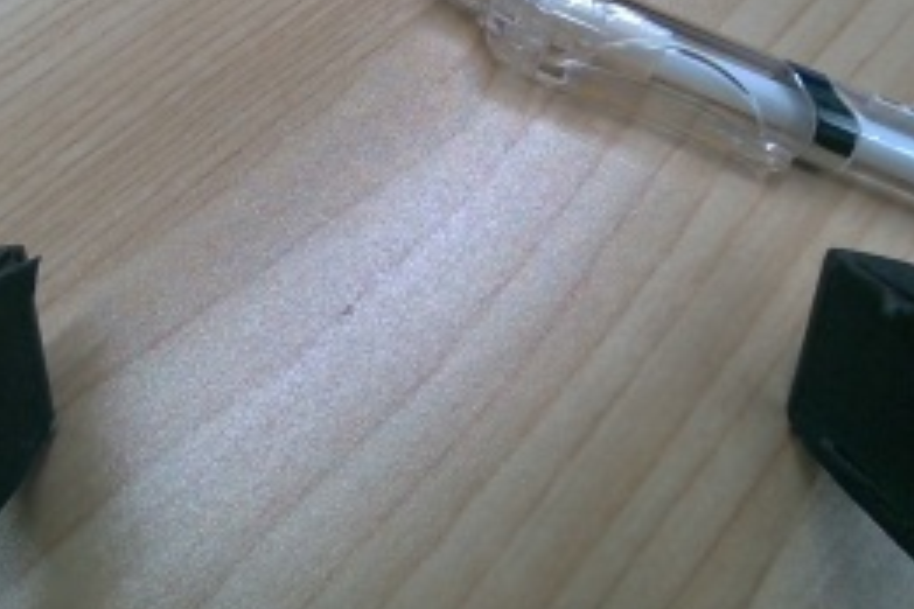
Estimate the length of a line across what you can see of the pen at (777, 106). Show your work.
Actual size ≈ 1.4 cm
Endpoints: (755, 163), (793, 65)
Size in the image = √((793 − 755)² + (163 − 65)²) = 105 px
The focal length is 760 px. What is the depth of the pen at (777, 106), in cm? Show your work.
Depth = focal length × actual size / size in the image = 760 × 1.4 / 105 = 10.1 cm
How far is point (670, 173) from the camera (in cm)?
11.0
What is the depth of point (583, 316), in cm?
10.1
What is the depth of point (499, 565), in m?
0.088
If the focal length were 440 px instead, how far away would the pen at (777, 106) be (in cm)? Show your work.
Depth = focal length × actual size / size in the image = 440 × 1.4 / 105 = 5.9 cm
